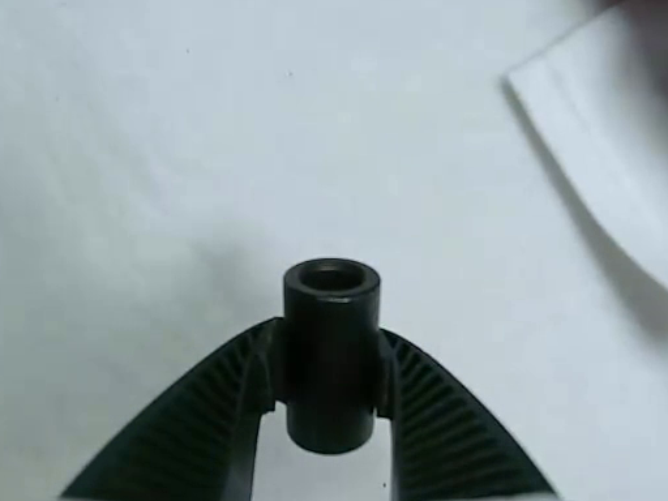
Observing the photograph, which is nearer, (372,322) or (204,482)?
(204,482)

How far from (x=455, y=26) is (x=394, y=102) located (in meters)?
0.026

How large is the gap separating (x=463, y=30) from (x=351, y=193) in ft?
0.175

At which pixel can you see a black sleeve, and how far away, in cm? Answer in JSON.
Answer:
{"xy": [332, 338], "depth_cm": 11.9}

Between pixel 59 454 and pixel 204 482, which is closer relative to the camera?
pixel 204 482

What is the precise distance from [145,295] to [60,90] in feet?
0.206

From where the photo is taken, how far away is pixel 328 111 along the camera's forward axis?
0.165m

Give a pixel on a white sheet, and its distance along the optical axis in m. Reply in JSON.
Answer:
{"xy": [651, 167], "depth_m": 0.156}

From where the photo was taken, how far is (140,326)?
0.572 feet

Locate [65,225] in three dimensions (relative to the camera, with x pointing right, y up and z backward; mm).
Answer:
(-78, 7, -174)

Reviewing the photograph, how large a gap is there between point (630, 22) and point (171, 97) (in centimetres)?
12.5

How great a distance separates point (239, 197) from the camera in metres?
0.169

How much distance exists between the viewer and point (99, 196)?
0.566ft

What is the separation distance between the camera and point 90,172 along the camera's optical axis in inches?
6.78

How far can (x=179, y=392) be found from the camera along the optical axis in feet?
0.348

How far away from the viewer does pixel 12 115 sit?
0.566 feet

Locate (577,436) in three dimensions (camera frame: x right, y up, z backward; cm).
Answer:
(6.9, -5.3, -16.6)

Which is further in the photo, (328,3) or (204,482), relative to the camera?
(328,3)

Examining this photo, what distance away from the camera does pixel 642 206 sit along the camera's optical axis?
15.6cm
